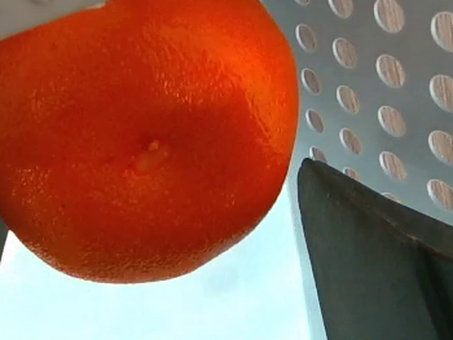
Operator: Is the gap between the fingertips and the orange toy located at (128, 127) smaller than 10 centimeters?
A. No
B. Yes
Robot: B
